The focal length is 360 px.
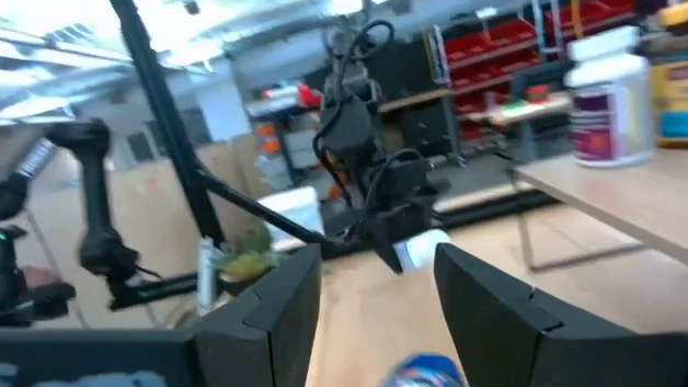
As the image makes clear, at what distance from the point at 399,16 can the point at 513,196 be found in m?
4.31

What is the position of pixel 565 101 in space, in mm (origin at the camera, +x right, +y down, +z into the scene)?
(1407, -584, 2240)

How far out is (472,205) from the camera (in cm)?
72.5

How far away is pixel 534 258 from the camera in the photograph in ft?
1.66

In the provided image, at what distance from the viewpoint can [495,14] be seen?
13.620 feet

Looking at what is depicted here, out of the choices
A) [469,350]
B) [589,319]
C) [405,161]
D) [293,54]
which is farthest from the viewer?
[293,54]

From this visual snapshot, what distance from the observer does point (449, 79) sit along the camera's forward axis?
4.20m

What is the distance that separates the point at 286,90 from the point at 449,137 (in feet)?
8.08

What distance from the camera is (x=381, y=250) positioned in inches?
17.52

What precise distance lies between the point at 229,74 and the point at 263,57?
52.7cm

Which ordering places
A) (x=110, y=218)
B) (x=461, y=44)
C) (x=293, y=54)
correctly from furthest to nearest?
(x=293, y=54) > (x=461, y=44) > (x=110, y=218)

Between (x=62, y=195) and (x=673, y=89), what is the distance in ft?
8.06

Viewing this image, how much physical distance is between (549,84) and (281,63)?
343.1cm

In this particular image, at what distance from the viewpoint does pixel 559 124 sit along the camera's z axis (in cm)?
315.1

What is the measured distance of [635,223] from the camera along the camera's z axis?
10.03 inches

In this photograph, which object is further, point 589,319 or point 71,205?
point 71,205

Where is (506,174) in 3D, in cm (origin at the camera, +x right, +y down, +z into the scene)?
(159.6, -18.3, 347.6)

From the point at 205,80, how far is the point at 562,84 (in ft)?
14.13

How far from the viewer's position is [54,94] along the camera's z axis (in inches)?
168.35

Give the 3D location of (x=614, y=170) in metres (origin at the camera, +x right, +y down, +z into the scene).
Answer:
(0.275, -0.023, 0.358)

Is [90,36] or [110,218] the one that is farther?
[90,36]

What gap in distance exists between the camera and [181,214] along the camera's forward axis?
2.72m

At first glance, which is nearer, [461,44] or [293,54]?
[461,44]
